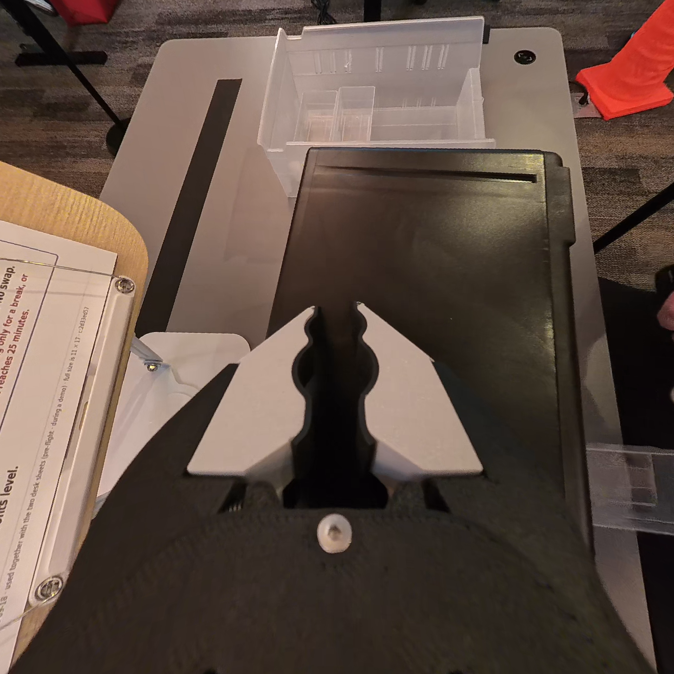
(1) In this image, is pixel (166, 614) over 8 cm away from the camera?
(A) Yes
(B) No
Solution: B
(2) Please report the distance between the lens and pixel (306, 306).
(A) 24.7 cm
(B) 15.7 cm
Solution: B
(3) dist pixel (306, 306) to pixel (306, 276)?
(A) 3.1 cm
(B) 1.9 cm
Solution: B
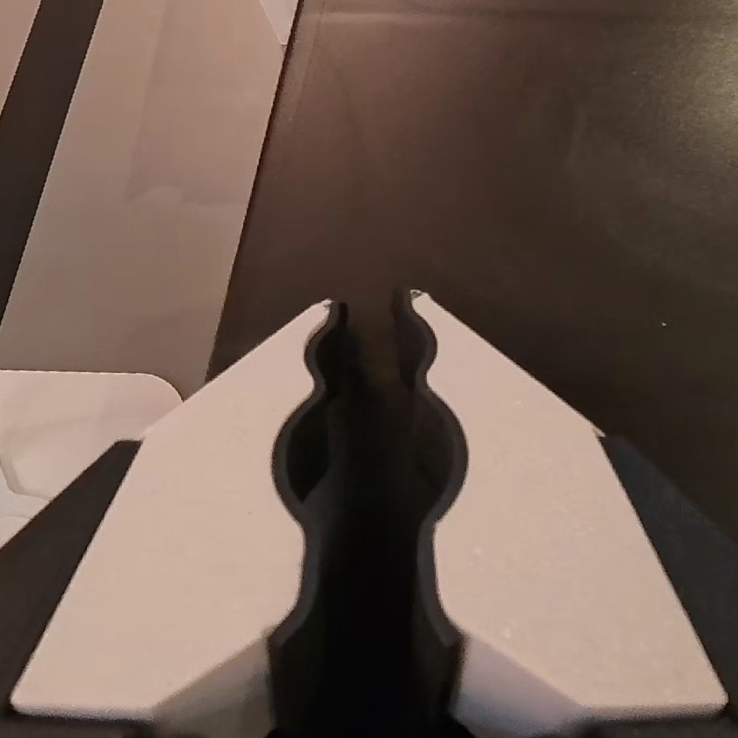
(4) In this image, is pixel (62, 482) over 19 cm away from the camera?
(A) Yes
(B) No
Solution: A
(5) Please report the distance between the lens and pixel (376, 275).
(A) 47.5 cm
(B) 15.9 cm
(C) 27.5 cm
Solution: B
(6) dist pixel (529, 487) to pixel (5, 651)?
(A) 5.9 cm
(B) 20.2 cm
(C) 3.2 cm
(D) 10.9 cm
Solution: A
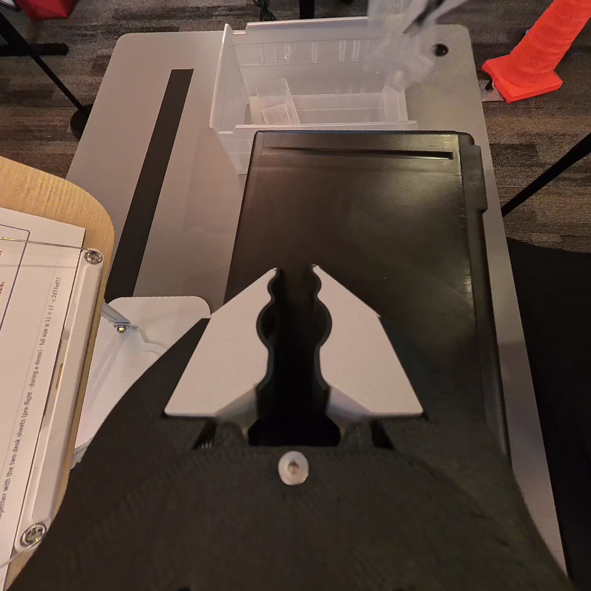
(7) In this image, is pixel (218, 49) over 100 cm away from the camera?
(A) Yes
(B) No
Solution: B
(8) Please report the distance between the lens and pixel (200, 389).
(A) 6.8 cm
(B) 3.6 cm
Solution: A
(9) dist pixel (200, 389) to pixel (473, 34)?
(A) 146.3 cm
(B) 90.8 cm
(C) 235.8 cm
(D) 56.3 cm
Solution: C
